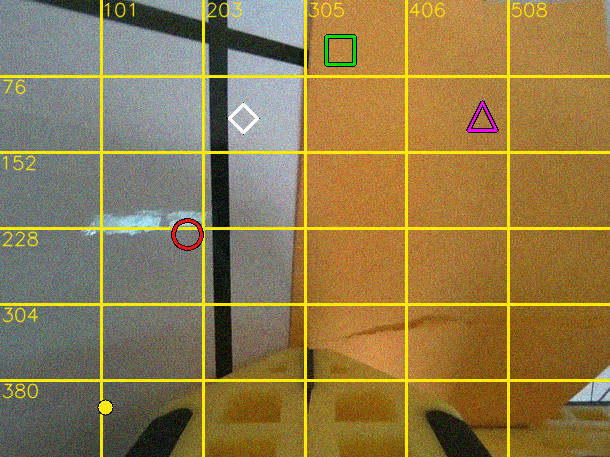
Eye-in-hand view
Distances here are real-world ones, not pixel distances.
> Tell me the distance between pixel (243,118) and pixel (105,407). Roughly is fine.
roughly 61 mm
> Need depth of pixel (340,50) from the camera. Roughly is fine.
It's roughly 91 mm from the lens.
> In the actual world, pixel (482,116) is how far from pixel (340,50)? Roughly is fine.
Close to 62 mm.
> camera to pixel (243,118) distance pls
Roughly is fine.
Close to 79 mm.
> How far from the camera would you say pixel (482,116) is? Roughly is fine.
Its depth is about 125 mm.
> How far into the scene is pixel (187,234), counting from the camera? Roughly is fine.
Close to 74 mm.
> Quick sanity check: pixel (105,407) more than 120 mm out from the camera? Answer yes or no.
no
